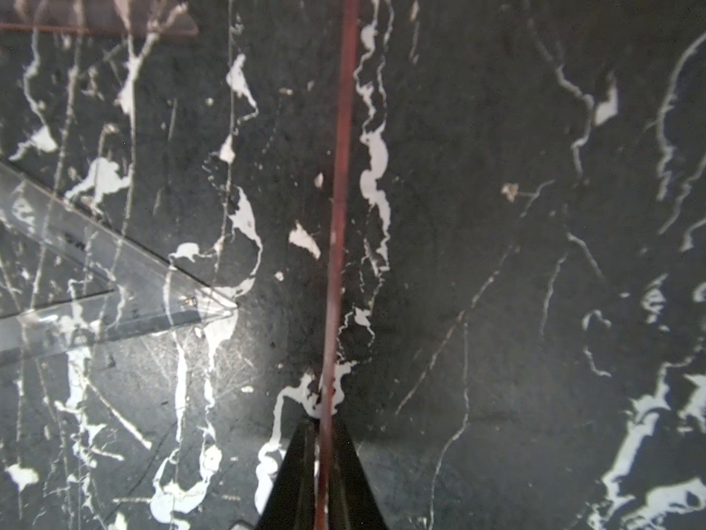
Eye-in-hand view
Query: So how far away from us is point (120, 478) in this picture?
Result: 10.2cm
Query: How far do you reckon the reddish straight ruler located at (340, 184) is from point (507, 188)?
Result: 4.8cm
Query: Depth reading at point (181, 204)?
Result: 8.4cm
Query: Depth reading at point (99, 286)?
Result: 8.7cm
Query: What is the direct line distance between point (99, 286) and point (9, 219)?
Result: 3.2cm
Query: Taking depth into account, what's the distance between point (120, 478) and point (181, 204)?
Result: 10.1cm
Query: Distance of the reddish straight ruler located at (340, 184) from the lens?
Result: 8.7cm
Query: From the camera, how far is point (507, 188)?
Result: 9.1cm
